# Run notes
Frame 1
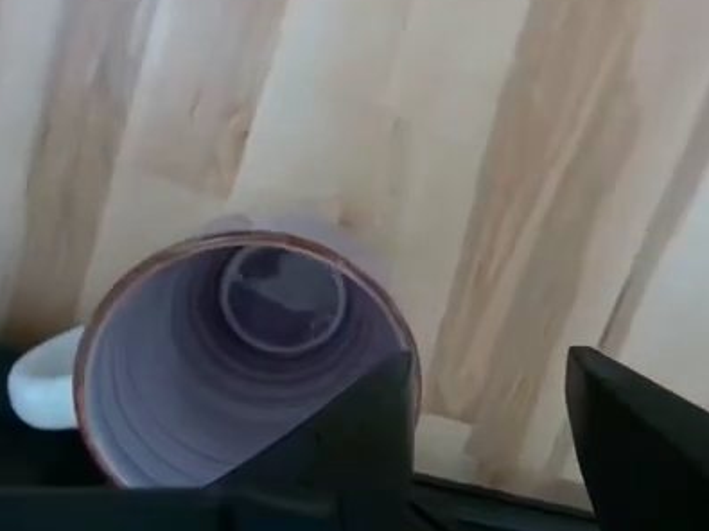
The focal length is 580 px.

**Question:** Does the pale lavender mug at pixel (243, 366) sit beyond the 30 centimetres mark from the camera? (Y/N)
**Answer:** N

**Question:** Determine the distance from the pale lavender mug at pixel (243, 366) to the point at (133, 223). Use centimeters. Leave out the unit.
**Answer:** 7.6

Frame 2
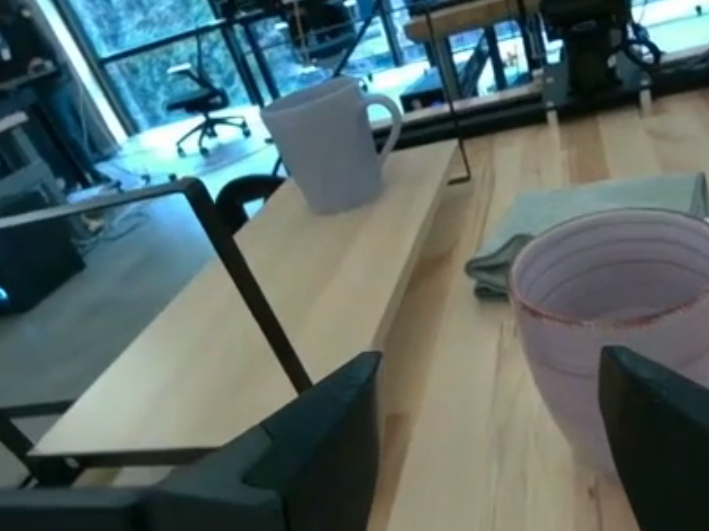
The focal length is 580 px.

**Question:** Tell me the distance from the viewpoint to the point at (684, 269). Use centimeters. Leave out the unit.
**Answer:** 22.9

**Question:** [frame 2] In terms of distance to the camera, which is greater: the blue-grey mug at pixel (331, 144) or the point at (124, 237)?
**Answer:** point at (124, 237)

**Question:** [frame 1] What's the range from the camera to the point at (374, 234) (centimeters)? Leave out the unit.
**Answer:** 25.0

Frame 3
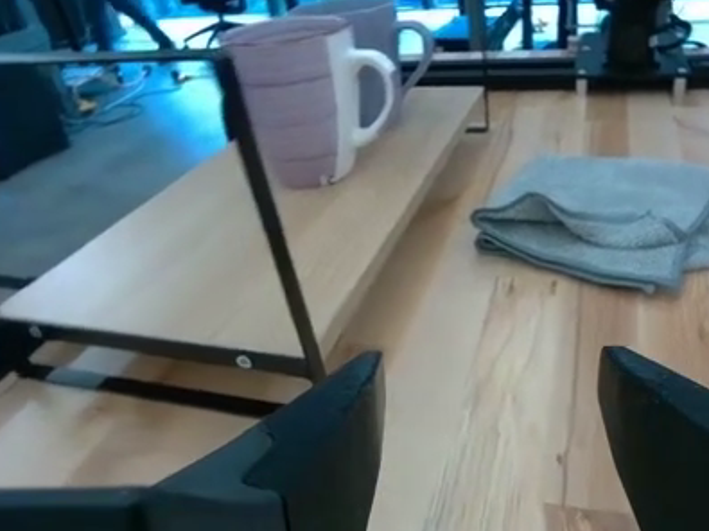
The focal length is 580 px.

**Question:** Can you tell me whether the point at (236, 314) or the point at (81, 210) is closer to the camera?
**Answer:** point at (236, 314)

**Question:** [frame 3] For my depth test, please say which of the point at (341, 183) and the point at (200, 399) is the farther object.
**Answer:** point at (341, 183)

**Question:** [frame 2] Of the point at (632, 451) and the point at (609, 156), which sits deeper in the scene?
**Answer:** point at (609, 156)

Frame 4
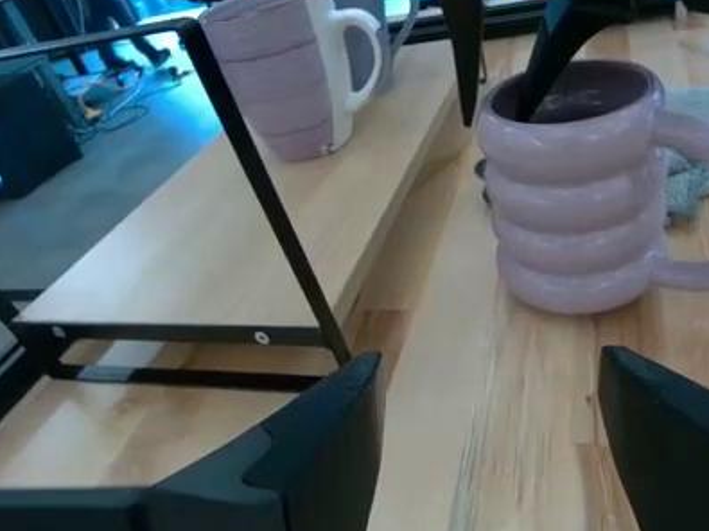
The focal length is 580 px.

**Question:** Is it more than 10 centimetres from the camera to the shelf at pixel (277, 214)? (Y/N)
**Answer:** Y

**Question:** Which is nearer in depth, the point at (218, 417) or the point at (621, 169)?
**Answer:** point at (621, 169)

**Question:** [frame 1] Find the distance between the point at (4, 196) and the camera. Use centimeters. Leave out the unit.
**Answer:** 24.1

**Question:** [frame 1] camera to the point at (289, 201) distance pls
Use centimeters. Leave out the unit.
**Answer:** 24.6

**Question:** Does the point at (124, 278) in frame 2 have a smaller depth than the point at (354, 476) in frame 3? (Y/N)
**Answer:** N

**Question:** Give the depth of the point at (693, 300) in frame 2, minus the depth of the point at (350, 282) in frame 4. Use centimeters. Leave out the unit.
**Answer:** -11.0

